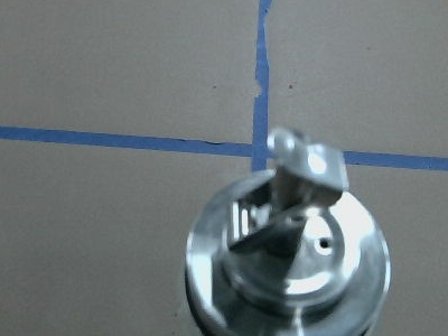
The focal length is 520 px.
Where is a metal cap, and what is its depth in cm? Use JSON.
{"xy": [289, 264], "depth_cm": 12.5}
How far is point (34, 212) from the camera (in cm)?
31.6
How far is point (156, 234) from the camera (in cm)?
31.2
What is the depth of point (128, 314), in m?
0.288
